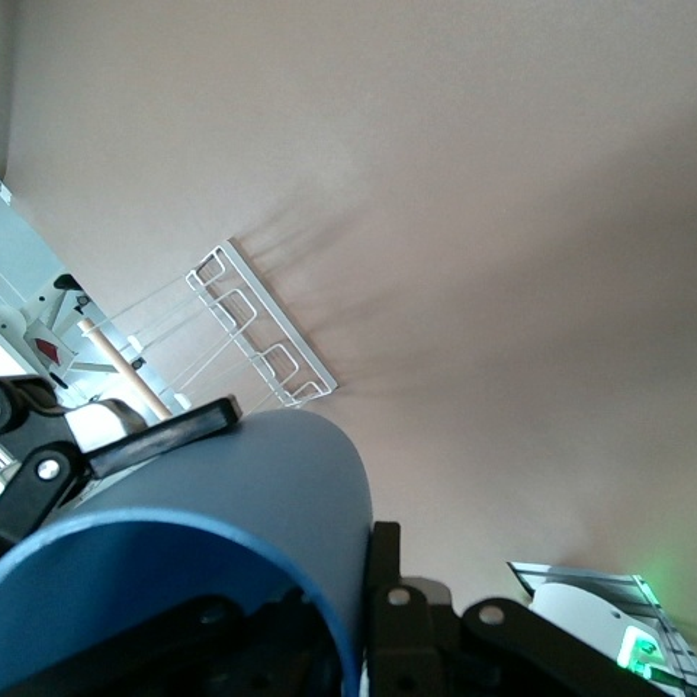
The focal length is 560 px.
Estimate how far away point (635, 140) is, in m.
0.347
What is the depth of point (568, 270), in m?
0.431
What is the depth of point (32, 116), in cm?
78.0
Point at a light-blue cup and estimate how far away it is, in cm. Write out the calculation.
Location: (254, 511)
Edges: (7, 553), (365, 553)
Size in the image = 365 − 7 = 358 px
Physical size ≈ 7.1 cm
Depth = focal length × physical size ÷ size in the image = 560 × 7.1 ÷ 358 = 11.1 cm
